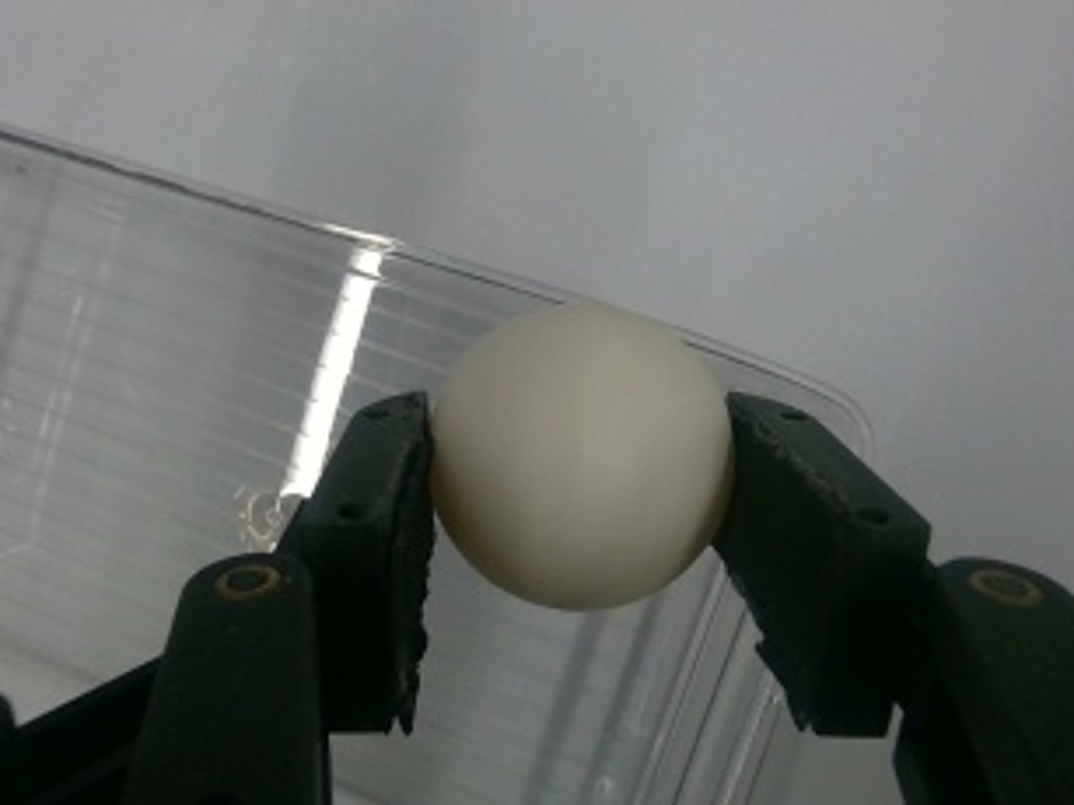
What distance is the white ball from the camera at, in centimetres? 8.0 cm
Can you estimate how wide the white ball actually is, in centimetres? 3.3 cm
